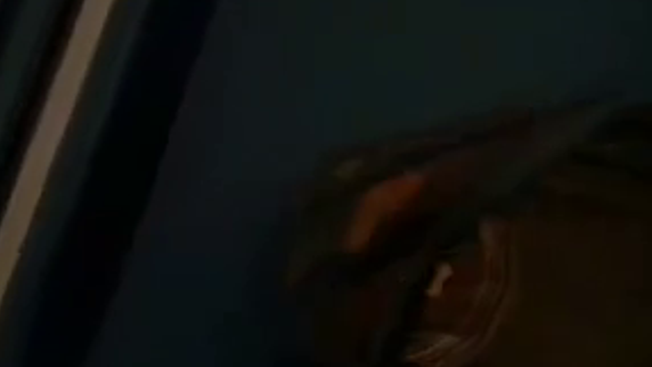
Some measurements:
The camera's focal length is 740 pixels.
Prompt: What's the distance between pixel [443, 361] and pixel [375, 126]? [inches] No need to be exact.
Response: 2 inches.

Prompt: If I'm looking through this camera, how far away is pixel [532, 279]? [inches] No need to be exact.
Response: 6 inches.

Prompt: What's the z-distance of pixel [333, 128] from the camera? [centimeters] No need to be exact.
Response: 17 centimeters.

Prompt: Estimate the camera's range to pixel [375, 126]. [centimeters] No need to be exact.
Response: 18 centimeters.

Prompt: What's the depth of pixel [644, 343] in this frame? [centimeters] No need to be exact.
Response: 17 centimeters.

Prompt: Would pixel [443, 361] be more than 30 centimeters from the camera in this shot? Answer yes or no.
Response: No.

